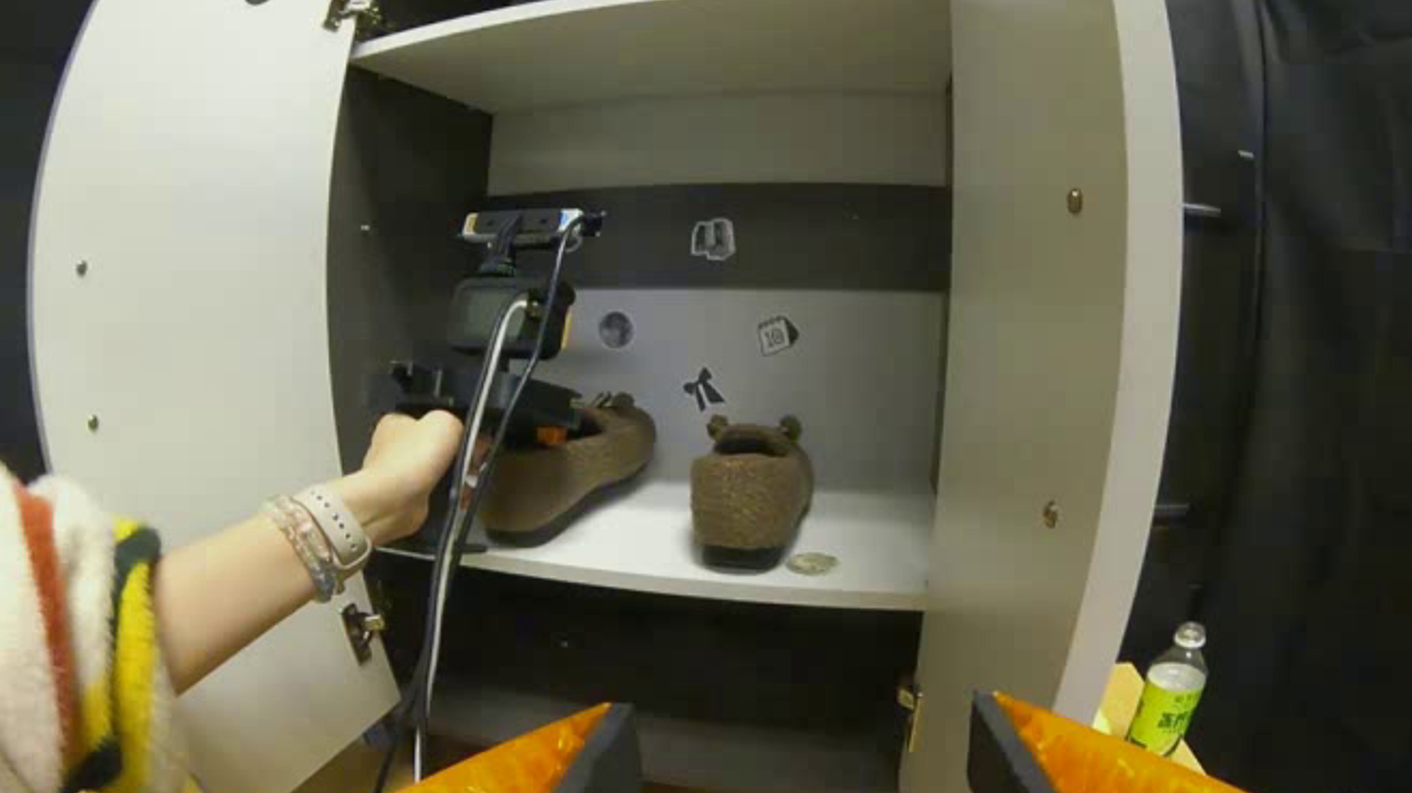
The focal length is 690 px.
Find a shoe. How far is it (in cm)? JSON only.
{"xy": [748, 501], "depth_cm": 45.5}
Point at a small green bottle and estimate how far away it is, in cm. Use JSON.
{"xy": [1178, 673], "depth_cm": 56.3}
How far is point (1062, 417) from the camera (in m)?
0.178
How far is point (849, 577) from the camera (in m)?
0.449
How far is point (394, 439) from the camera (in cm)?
32.0
